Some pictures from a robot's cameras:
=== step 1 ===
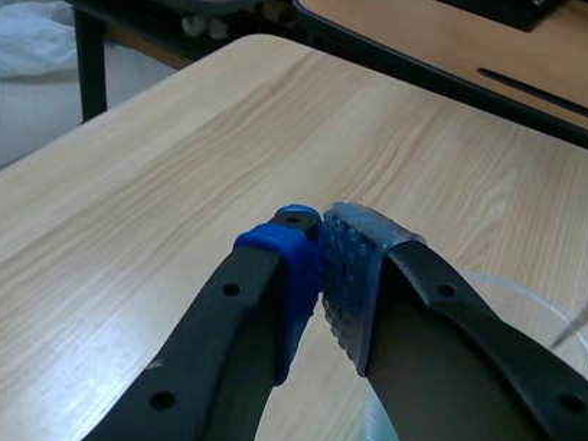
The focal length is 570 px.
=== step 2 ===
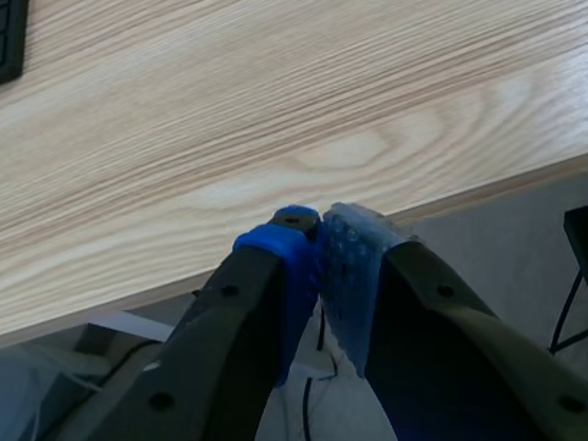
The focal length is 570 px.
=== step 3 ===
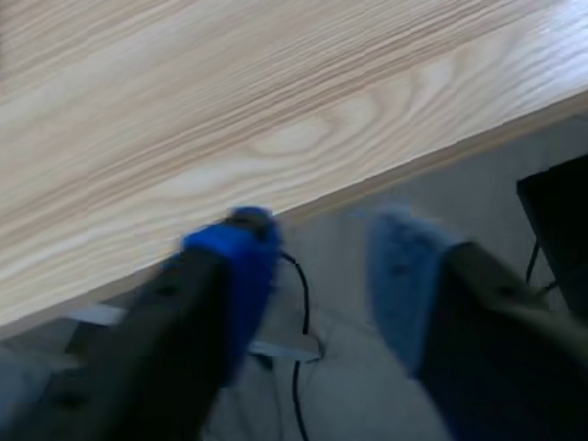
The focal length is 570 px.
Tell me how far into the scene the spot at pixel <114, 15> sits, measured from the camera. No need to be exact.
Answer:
29cm.
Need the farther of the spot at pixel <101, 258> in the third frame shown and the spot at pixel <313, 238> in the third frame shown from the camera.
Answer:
The spot at pixel <313, 238> in the third frame shown.
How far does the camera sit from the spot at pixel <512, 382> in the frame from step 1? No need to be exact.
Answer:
7cm.
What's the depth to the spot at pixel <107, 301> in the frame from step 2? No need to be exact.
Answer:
23cm.
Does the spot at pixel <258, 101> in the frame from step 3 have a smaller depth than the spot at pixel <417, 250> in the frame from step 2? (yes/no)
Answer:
No.
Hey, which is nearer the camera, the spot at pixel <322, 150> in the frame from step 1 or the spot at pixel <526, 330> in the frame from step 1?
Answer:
The spot at pixel <526, 330> in the frame from step 1.
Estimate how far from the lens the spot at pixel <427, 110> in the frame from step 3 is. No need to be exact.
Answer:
21cm.
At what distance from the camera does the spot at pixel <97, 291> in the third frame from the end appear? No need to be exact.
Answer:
33cm.
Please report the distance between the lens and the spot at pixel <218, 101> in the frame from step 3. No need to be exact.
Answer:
25cm.
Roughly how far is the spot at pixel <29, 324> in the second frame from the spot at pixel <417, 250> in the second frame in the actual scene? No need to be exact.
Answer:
20cm.
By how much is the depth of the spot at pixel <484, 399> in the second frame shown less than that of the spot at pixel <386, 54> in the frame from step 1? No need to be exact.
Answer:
58cm.
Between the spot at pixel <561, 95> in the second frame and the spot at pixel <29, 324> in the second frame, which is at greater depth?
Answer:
The spot at pixel <29, 324> in the second frame.
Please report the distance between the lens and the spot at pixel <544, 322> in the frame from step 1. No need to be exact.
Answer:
25cm.
